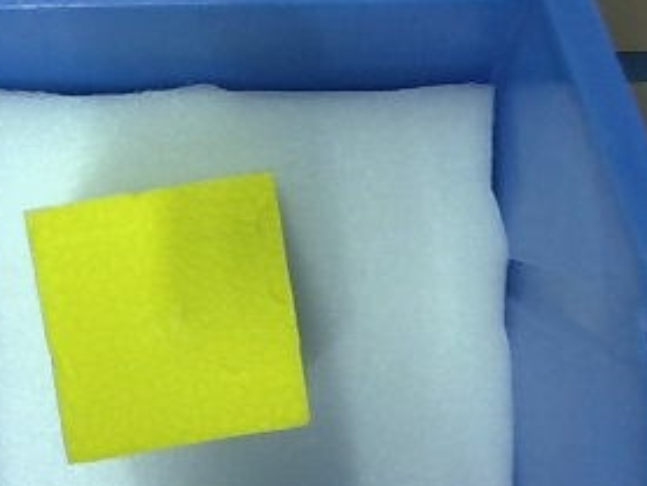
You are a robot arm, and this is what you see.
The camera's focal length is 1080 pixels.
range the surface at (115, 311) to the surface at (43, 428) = 3.2 inches
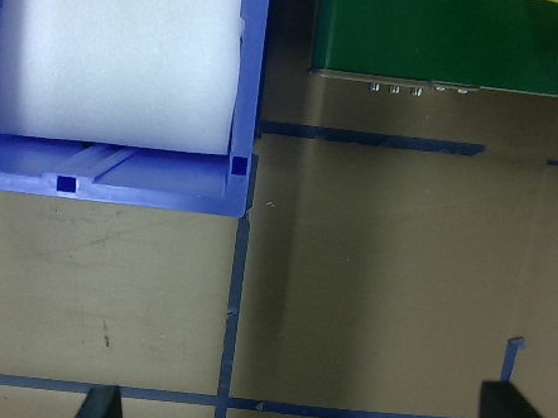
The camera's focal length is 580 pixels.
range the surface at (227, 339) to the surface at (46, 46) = 10.8 inches
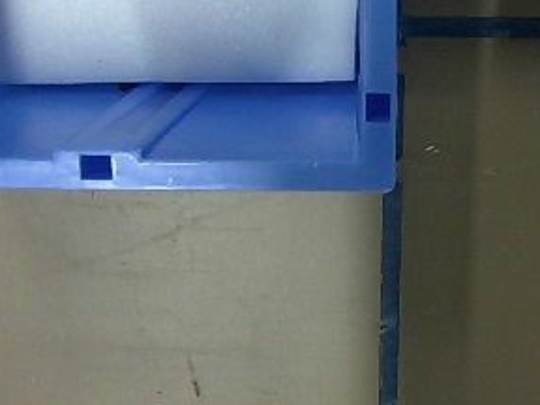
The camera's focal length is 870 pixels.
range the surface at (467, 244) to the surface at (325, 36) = 5.4 inches
